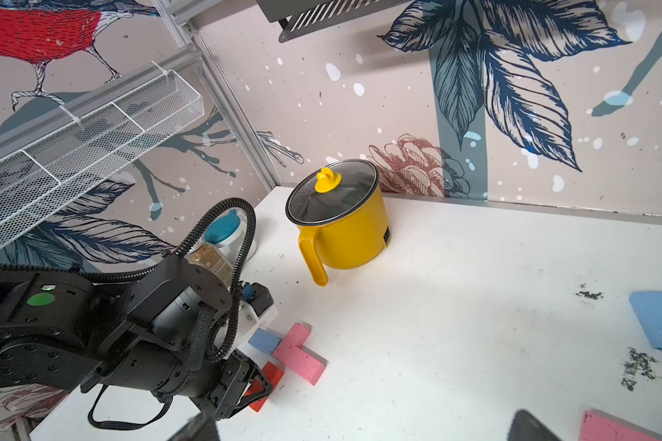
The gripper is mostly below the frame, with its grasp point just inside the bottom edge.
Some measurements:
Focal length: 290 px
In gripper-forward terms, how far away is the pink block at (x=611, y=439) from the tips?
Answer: 114mm.
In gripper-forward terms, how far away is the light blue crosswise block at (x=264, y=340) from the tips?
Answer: 313mm.
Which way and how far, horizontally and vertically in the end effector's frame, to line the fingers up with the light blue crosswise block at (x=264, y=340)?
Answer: The gripper should go 164mm to the left and 241mm down.
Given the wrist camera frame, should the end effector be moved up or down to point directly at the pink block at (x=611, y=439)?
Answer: The answer is down.
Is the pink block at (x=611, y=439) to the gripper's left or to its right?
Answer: Right, judging by the image.
